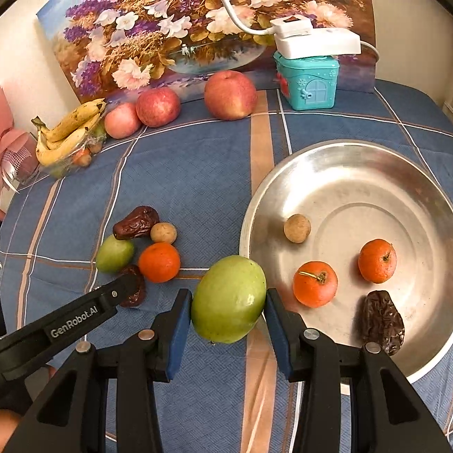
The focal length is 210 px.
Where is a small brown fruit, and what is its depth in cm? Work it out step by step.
Position in the image: (296, 228)
Opposite edges: (287, 218), (306, 238)
Span in the image = √((306 − 287)² + (238 − 218)²) = 28 px
Actual span ≈ 2.4 cm
Distance from the camera = focal length × actual span / span in the image = 210 × 2.4 / 28 = 18.0 cm
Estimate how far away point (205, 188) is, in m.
0.232
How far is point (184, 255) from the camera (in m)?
0.209
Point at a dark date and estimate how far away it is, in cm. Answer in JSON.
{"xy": [382, 321], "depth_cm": 12.0}
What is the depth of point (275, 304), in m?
0.097
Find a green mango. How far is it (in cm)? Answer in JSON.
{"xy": [228, 298], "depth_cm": 10.0}
